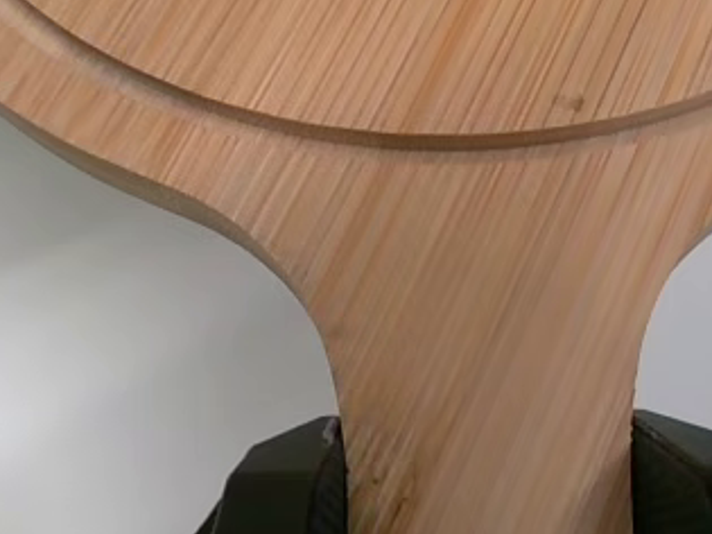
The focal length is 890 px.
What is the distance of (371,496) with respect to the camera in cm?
9.0

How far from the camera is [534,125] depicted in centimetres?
10.4

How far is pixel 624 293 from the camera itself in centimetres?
9.6

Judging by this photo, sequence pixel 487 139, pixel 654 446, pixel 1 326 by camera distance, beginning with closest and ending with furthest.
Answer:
pixel 654 446, pixel 487 139, pixel 1 326

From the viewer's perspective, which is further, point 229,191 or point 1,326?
point 1,326

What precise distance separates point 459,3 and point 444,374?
0.157 ft

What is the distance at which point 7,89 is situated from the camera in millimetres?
116

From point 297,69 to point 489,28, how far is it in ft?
0.079

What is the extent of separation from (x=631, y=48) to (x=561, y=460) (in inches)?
1.98

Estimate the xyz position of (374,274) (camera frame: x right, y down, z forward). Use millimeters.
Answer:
(2, 1, 99)

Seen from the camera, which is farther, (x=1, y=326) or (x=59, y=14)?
(x=1, y=326)

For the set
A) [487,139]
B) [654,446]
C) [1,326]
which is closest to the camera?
[654,446]

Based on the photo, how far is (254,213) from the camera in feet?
0.343

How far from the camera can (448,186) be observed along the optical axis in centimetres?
10.3

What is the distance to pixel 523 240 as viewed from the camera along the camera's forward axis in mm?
99

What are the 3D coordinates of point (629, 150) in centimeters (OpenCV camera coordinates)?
(3.2, -1.3, 10.3)

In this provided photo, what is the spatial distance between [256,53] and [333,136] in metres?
0.015

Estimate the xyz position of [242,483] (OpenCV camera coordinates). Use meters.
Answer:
(-0.010, 0.019, 0.076)

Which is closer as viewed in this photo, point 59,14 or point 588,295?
point 588,295

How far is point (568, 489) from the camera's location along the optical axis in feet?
0.291

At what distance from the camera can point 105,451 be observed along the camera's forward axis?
0.215 metres

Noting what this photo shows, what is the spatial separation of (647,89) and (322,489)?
0.201 ft
